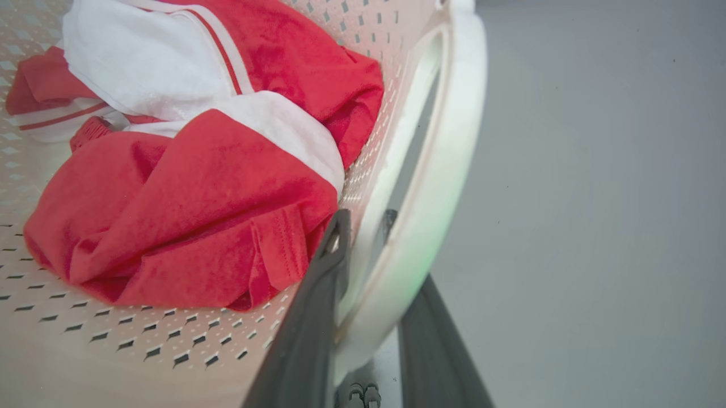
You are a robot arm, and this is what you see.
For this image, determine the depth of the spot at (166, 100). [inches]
approximately 7.2in

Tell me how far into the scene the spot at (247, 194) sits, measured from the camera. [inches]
approximately 6.4in

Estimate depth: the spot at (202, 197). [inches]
approximately 6.0in

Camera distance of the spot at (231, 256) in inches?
approximately 6.3in

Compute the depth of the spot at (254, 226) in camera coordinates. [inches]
approximately 6.4in

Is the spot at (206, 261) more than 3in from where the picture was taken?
yep

